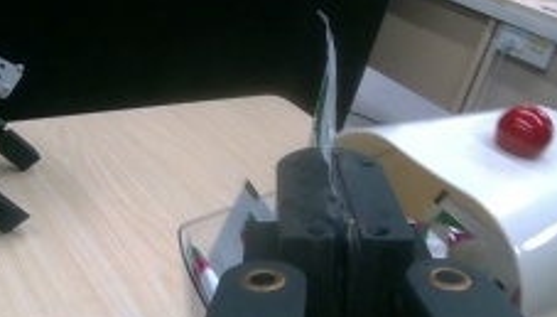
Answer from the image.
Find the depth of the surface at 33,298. It's roughly 378 millimetres from the lens.
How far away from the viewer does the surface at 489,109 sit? 1675 millimetres, roughly.
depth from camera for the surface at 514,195 220 millimetres.
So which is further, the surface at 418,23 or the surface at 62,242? the surface at 418,23
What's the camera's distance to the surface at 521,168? Roughly 241 millimetres.
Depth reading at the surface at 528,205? Estimated at 218 millimetres.
